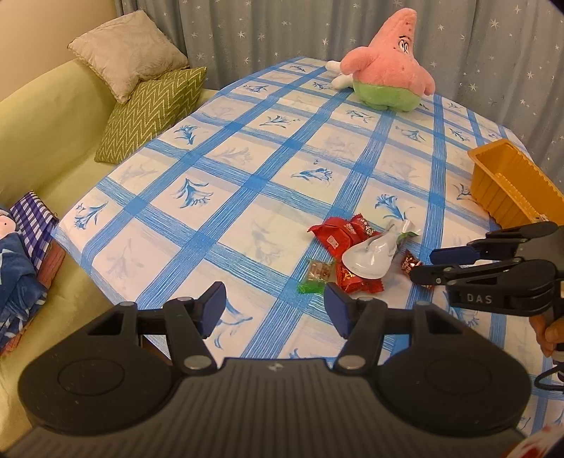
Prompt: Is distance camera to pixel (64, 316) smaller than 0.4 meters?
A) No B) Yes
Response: A

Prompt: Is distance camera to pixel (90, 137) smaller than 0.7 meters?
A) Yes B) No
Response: B

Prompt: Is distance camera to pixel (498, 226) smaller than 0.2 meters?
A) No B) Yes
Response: A

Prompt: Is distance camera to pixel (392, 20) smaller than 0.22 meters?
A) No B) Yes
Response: A

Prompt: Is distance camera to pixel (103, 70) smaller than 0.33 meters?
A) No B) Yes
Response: A

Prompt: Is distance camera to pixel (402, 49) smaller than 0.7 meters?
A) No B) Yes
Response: B

